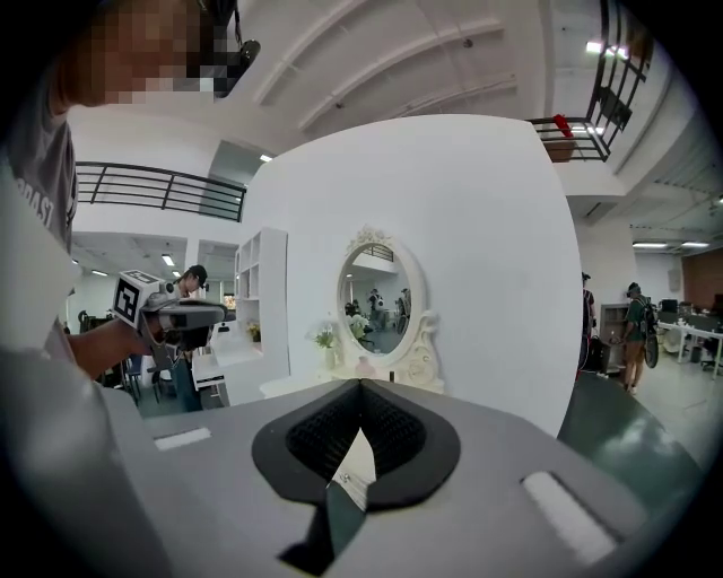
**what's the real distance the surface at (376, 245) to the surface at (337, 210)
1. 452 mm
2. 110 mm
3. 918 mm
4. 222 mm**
1

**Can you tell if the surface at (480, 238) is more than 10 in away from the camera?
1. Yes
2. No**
1

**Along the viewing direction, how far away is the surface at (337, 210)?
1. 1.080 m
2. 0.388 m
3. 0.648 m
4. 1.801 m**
1

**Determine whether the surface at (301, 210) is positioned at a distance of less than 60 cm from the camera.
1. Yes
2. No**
2

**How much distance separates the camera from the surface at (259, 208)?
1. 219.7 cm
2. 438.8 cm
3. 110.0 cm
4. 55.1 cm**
1

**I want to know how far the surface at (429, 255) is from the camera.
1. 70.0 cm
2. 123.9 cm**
1

